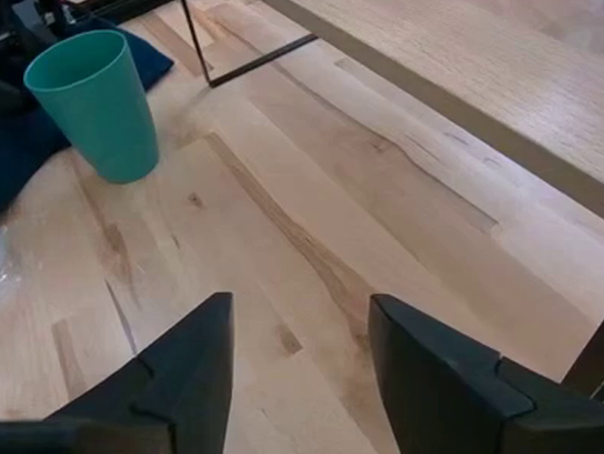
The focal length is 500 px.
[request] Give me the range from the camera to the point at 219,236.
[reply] Roughly 35 cm.
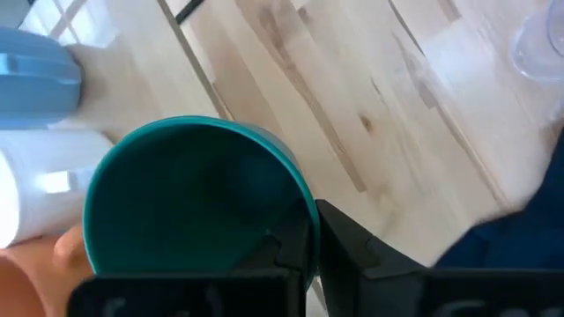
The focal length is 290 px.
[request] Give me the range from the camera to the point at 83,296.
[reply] Roughly 4 cm.
